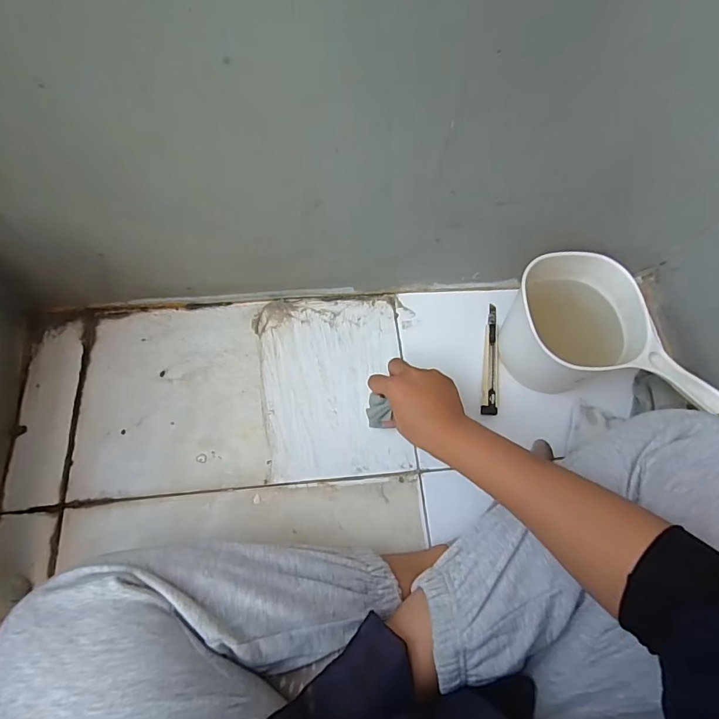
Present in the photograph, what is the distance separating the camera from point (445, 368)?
58.7 centimetres

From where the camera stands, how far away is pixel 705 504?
1.122 ft

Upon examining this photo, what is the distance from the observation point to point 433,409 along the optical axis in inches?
16.73

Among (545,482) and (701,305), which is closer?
(545,482)

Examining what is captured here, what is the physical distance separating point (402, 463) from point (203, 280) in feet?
1.071

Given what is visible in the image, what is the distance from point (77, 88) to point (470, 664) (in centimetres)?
53.7

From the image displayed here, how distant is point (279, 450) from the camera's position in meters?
0.530

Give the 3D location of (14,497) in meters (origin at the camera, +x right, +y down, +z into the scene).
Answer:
(-0.386, 0.155, 0.499)

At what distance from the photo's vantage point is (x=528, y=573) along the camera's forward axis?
372 mm

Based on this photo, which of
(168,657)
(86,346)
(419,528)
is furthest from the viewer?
(86,346)

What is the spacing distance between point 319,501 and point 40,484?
31.7cm

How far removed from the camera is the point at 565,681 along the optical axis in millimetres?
359

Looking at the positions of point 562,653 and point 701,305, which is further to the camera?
point 701,305

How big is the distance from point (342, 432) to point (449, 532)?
167 mm

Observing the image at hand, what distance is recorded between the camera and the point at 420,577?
1.371 feet

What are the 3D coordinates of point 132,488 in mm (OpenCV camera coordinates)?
(-258, 147, 504)

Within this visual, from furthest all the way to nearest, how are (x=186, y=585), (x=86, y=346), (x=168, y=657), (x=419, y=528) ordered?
(x=86, y=346), (x=419, y=528), (x=186, y=585), (x=168, y=657)

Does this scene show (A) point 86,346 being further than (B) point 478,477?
Yes

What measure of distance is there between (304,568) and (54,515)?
30.3cm

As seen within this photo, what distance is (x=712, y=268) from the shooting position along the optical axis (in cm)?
52.3

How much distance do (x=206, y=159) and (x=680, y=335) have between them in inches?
23.78

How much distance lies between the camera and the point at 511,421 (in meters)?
0.550

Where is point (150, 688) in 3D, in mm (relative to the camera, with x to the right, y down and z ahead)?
(-144, 226, 306)
